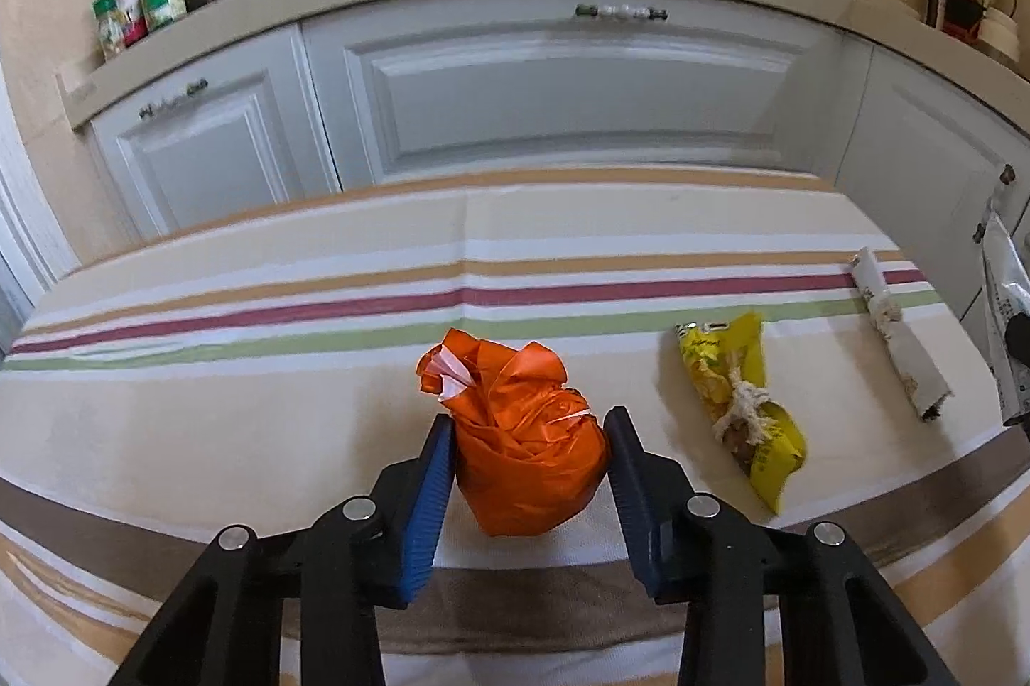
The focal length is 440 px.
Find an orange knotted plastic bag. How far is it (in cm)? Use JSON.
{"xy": [529, 437], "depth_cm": 9.8}
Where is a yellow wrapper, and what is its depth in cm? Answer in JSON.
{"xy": [722, 357], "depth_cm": 15.0}
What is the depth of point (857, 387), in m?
0.151
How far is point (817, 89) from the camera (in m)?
0.536
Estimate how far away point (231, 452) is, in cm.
13.9
